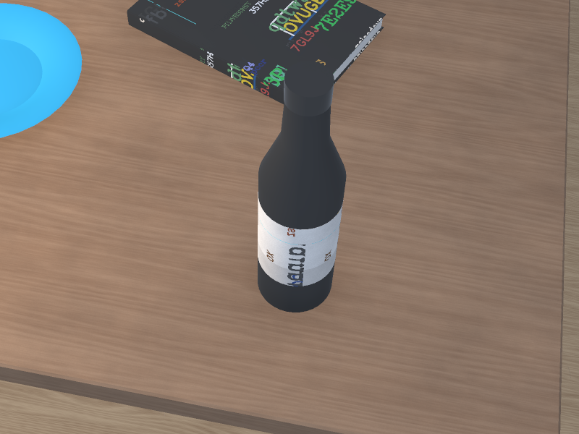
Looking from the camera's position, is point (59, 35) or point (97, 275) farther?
point (59, 35)

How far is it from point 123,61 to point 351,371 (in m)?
0.379

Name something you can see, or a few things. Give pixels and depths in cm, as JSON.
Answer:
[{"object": "bottle", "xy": [300, 195], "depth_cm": 60.6}]

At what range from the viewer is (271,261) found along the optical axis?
0.678 metres

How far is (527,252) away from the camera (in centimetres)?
76.6

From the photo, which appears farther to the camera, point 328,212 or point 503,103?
point 503,103

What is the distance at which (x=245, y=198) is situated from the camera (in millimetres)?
788

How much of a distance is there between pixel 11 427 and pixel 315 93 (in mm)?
1186

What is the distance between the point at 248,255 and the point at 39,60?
0.959ft

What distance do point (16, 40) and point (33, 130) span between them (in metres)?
0.113

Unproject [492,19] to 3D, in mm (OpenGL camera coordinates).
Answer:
(204, 198, -927)

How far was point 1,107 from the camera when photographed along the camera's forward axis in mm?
833

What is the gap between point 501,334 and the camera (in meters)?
0.720

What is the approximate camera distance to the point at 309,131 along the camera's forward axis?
57.1 cm

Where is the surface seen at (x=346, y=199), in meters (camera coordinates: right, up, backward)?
(0.049, 0.015, -0.791)

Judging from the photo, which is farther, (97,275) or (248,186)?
(248,186)

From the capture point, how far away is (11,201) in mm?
778

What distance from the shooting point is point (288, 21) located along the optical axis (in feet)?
2.919
